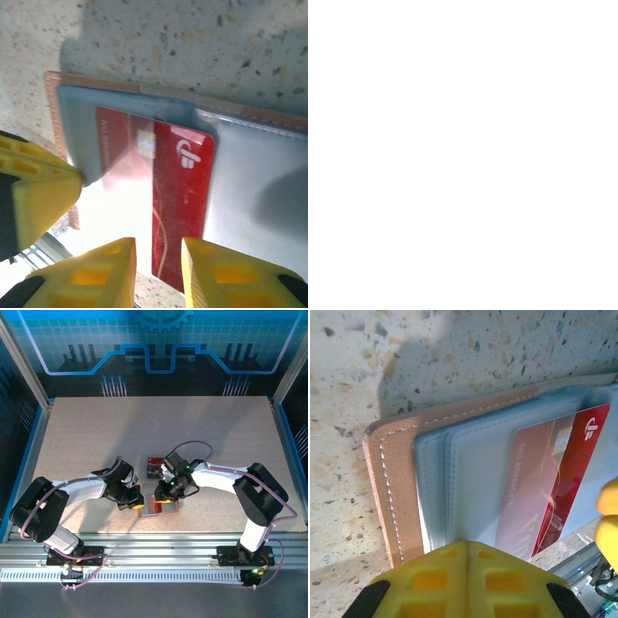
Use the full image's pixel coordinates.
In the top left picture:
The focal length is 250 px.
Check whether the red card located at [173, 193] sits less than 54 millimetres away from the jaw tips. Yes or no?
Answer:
Yes.
